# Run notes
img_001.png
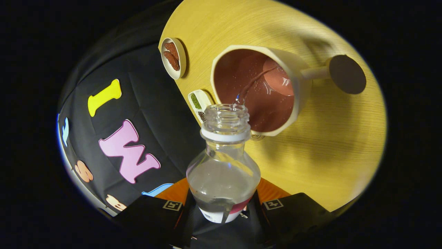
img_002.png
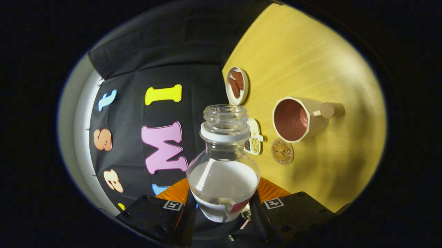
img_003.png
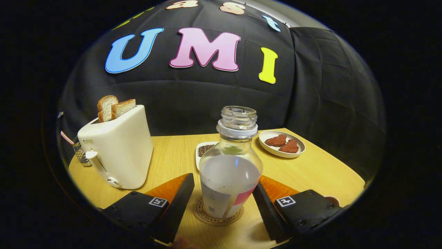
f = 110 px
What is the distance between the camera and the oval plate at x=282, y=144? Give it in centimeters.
That's 39.3cm.
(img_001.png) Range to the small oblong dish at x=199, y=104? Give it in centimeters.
The depth is 37.6cm.
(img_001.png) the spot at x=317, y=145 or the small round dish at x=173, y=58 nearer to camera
The spot at x=317, y=145, I think.
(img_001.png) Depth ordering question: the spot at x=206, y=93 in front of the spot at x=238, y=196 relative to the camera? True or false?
false
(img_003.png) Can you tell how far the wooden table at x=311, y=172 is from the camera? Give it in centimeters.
About 24.8cm from the camera.
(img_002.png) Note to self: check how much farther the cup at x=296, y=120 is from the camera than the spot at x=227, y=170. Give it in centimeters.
11.9cm, approximately.
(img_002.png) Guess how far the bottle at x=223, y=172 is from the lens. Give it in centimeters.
Roughly 7.9cm.
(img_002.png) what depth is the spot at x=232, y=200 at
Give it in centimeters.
Estimated at 7.4cm.
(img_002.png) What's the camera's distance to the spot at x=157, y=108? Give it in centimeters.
It's about 66.9cm away.
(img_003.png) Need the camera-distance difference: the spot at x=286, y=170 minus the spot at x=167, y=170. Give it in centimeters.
About 3.8cm.
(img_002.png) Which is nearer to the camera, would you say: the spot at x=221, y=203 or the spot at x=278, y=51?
The spot at x=221, y=203 is nearer the lens.
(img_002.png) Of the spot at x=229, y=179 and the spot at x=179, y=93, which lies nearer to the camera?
The spot at x=229, y=179, I think.
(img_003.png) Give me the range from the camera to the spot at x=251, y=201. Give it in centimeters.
17.8cm.
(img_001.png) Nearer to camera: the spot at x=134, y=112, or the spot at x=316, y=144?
Looks like the spot at x=316, y=144.
